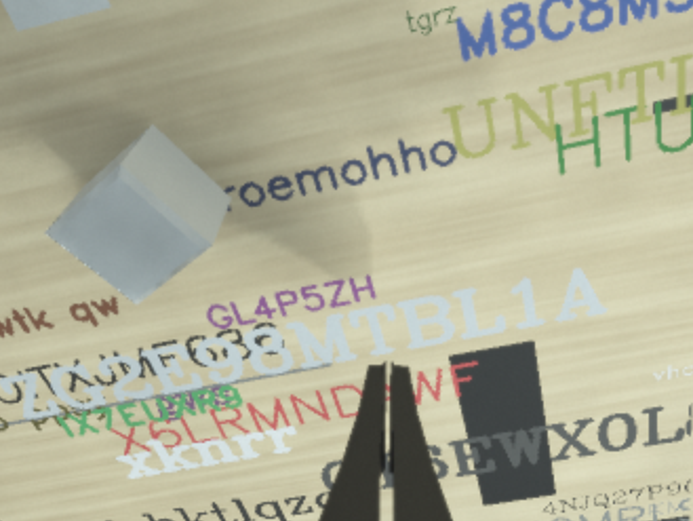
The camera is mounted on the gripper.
<question>Give the along-axis distance from the fingertip plane to the point at (595, 292).</question>
<answer>It's 2.9 cm.</answer>
<question>In this wrist-cam shot, is the block @ (142, 216) on the left or the right side of the fingers?</question>
<answer>I'm going with left.</answer>
<question>What lateral correction lines the TCP up with the point at (595, 292)?</question>
<answer>For the point at (595, 292): 5.0 cm right.</answer>
<question>How far past the fingertips, in the pointing direction, is the block @ (142, 216)?</question>
<answer>Around 0.5 cm forward.</answer>
